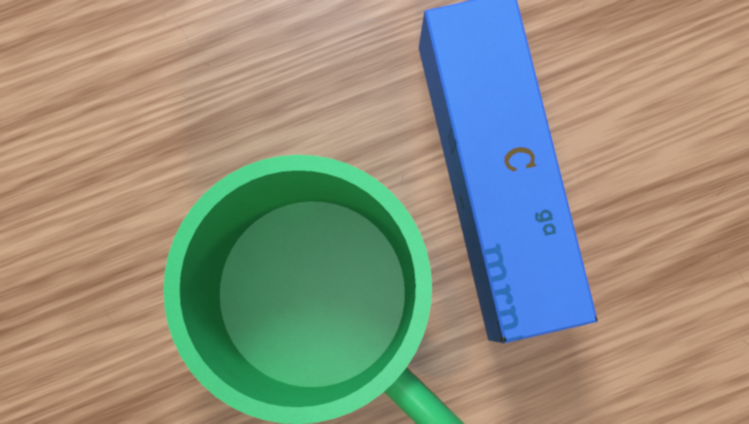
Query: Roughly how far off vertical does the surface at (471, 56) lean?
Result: 90 degrees
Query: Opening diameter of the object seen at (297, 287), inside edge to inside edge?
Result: 0.071 meters
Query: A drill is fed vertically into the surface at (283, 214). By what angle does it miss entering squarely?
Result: 0 degrees
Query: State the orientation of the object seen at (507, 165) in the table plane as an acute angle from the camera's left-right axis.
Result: 77 degrees
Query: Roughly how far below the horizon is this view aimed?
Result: 83 degrees
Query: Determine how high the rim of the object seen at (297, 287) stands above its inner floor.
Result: 0.065 meters
